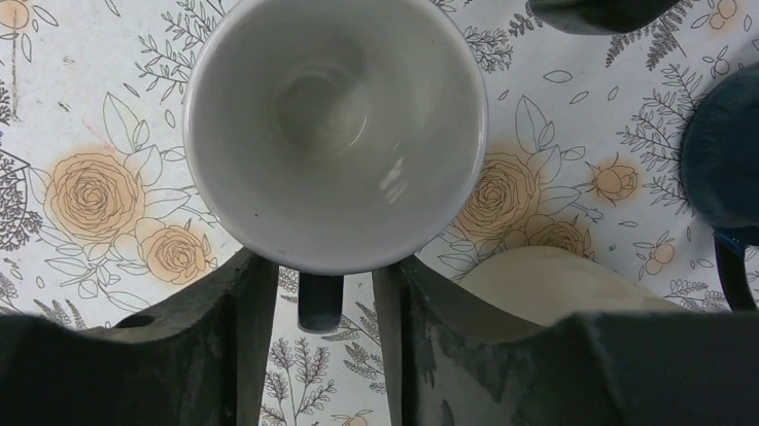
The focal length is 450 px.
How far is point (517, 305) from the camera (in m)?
0.156
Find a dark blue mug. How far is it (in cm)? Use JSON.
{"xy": [726, 148], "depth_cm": 17.4}
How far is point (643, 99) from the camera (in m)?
0.192
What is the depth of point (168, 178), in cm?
18.8
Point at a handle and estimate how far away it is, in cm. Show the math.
Pixel: (320, 311)
Endpoints: (298, 302), (342, 304)
Apparent size = √((342 - 298)² + (304 - 302)²) = 44 px
Actual size ≈ 1.3 cm
Distance from the camera = focal length × actual size / apparent size = 450 × 1.3 / 44 = 13.3 cm
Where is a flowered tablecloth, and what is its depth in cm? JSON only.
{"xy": [9, 87], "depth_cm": 17.7}
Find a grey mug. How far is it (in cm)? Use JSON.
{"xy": [335, 123], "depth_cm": 16.0}
